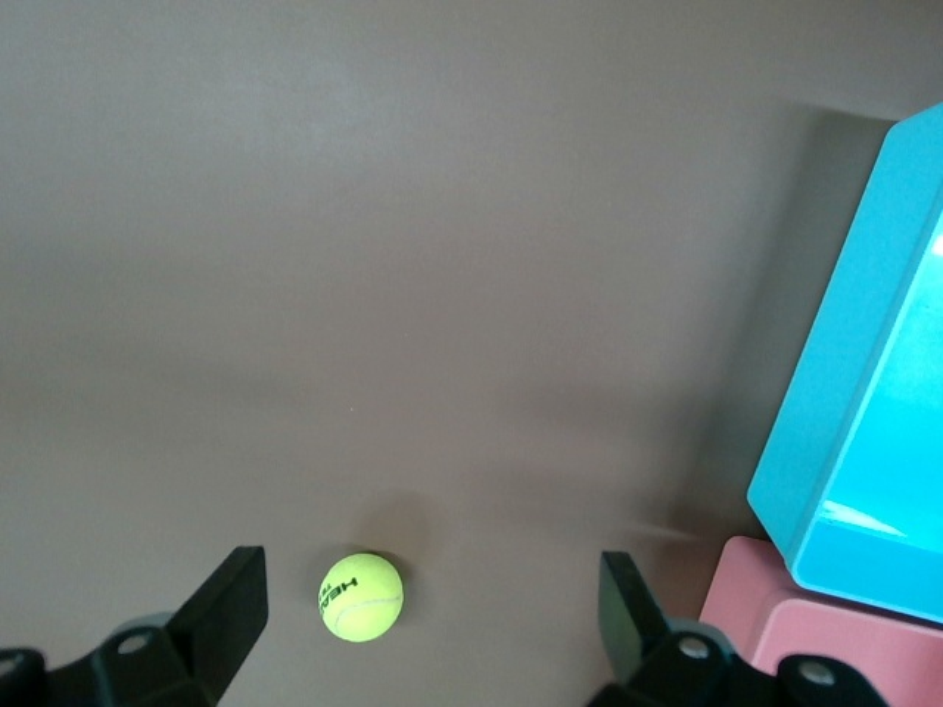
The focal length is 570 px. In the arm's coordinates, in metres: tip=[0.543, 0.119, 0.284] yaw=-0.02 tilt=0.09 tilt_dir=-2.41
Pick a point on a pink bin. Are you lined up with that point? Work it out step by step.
Pink bin: at (758, 589)
Where the gripper would land: (481, 368)
Error right in the image ≈ 0.194 m
Error up in the image ≈ -0.143 m
Image right, in the arm's axes = (cos(yaw), sin(yaw)) = (cos(-0.02), sin(-0.02)) = (1.000, -0.020)
Image up, in the arm's axes = (-sin(yaw), cos(yaw)) = (0.020, 1.000)
Move = error right × image right + error up × image up = 0.194 × (1.000, -0.020) + (-0.143) × (0.020, 1.000) = (0.191, -0.147) m
Target = tip + move = (0.543, 0.119) + (0.191, -0.147) = (0.734, -0.028) m
Distance to move = √(0.191² + (-0.147)²) = 0.241 m
Lined up (within 0.02 m)? 0.241 ≥ 0.02, so no
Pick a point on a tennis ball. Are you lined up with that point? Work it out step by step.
Tennis ball: at (361, 589)
Where the gripper would land: (481, 368)
Error right in the image ≈ -0.088 m
Error up in the image ≈ -0.159 m
Image right, in the arm's axes = (cos(yaw), sin(yaw)) = (cos(-0.02), sin(-0.02)) = (1.000, -0.020)
Image up, in the arm's axes = (-sin(yaw), cos(yaw)) = (0.020, 1.000)
Move = error right × image right + error up × image up = -0.088 × (1.000, -0.020) + (-0.159) × (0.020, 1.000) = (-0.091, -0.157) m
Target = tip + move = (0.543, 0.119) + (-0.091, -0.157) = (0.452, -0.038) m
Distance to move = √((-0.091)² + (-0.157)²) = 0.181 m
Lined up (within 0.02 m)? 0.181 ≥ 0.02, so no
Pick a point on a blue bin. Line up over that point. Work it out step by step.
Blue bin: at (846, 489)
Where the gripper would land: (481, 368)
Error right in the image ≈ 0.291 m
Error up in the image ≈ -0.100 m
Image right, in the arm's axes = (cos(yaw), sin(yaw)) = (cos(-0.02), sin(-0.02)) = (1.000, -0.020)
Image up, in the arm's axes = (-sin(yaw), cos(yaw)) = (0.020, 1.000)
Move = error right × image right + error up × image up = 0.291 × (1.000, -0.020) + (-0.100) × (0.020, 1.000) = (0.289, -0.106) m
Target = tip + move = (0.543, 0.119) + (0.289, -0.106) = (0.832, 0.013) m
Distance to move = √(0.289² + (-0.106)²) = 0.308 m
Lined up to begin with (within 0.02 m)? 0.308 ≥ 0.02, so no
